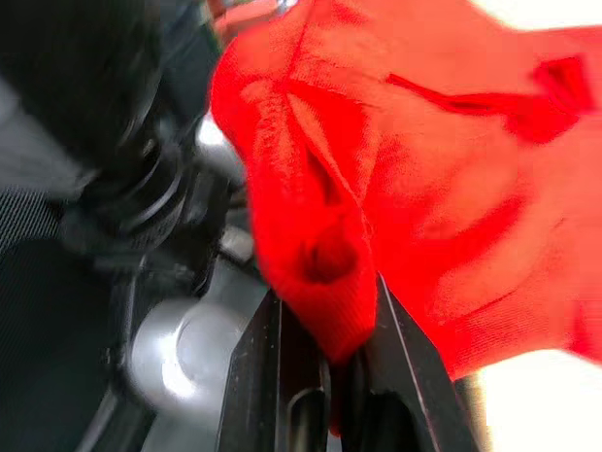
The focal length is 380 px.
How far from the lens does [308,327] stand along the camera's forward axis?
65 millimetres

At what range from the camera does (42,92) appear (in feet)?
0.420

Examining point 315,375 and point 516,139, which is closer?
point 315,375

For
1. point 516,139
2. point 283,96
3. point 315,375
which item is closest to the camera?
point 315,375

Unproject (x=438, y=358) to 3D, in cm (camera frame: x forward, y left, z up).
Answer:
(6.2, -2.3, -2.2)

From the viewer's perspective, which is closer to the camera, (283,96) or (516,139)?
(283,96)

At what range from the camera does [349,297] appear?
0.207 feet

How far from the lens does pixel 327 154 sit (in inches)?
3.17

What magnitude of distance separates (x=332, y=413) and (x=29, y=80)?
13.7cm

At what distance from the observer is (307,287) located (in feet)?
0.214

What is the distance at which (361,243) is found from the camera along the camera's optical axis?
2.68 inches

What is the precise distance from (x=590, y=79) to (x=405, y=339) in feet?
0.704

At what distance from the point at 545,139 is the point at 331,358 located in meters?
0.165

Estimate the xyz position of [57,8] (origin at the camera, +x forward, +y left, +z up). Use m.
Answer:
(0.124, 0.080, 0.072)

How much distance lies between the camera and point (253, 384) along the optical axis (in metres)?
0.059

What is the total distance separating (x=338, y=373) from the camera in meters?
0.063

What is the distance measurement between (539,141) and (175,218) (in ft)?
0.663

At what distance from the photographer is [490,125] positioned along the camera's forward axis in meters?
0.166

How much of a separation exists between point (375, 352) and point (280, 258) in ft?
0.075

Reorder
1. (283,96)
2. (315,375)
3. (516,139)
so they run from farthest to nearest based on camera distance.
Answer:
(516,139), (283,96), (315,375)

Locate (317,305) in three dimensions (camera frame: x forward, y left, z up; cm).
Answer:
(6.4, -0.3, -1.3)

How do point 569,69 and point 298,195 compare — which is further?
point 569,69
